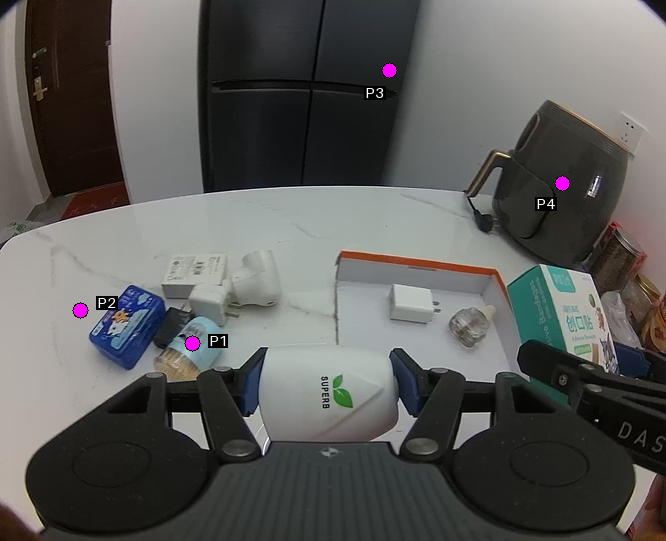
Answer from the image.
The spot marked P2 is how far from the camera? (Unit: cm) roughly 30.3 centimetres
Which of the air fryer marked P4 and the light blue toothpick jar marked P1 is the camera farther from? the air fryer
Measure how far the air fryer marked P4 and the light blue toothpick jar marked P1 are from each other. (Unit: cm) roughly 58.4 centimetres
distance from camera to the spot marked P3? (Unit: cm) roughly 107.0 centimetres
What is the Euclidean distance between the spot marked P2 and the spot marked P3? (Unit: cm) roughly 133.3 centimetres
